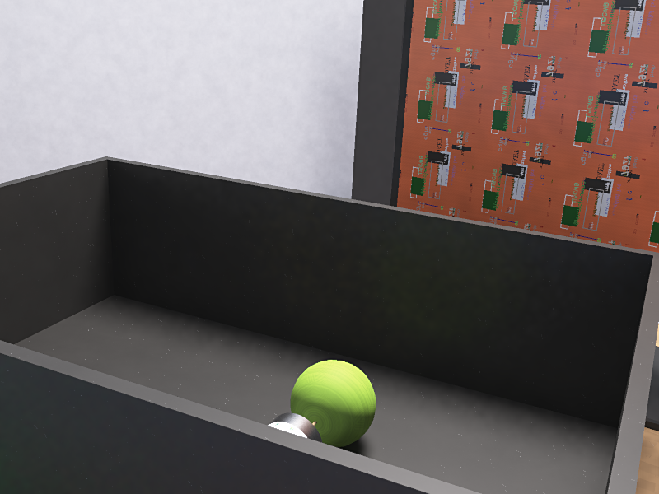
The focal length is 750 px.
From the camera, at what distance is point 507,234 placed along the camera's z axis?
2.201ft

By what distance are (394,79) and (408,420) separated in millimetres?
2226

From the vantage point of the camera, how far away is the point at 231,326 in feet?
2.745

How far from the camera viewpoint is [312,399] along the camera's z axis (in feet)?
1.958

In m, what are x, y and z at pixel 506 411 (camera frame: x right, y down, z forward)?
(0.164, 0.153, 0.696)

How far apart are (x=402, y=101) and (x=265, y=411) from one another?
1.203ft

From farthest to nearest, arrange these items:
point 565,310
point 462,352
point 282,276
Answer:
point 282,276, point 462,352, point 565,310

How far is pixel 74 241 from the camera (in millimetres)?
824

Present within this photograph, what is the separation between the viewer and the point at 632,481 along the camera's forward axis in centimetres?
32.9

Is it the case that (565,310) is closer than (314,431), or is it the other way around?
(314,431)

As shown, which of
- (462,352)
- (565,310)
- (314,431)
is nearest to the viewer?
(314,431)

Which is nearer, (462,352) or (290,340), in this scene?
(462,352)

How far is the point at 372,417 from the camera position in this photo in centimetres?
61.4

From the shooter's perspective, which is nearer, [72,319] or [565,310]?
[565,310]

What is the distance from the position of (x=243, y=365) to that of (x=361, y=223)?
0.186m

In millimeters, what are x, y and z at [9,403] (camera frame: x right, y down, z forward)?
(-180, 88, 419)

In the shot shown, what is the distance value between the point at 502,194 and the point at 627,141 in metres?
0.135

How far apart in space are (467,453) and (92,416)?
34.8 cm

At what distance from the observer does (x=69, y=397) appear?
39.6cm

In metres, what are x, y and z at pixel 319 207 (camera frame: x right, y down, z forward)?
(-0.010, -0.040, 0.746)

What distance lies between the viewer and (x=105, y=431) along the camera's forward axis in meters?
0.391

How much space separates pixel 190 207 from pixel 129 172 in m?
0.086

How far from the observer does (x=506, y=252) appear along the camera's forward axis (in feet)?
2.218
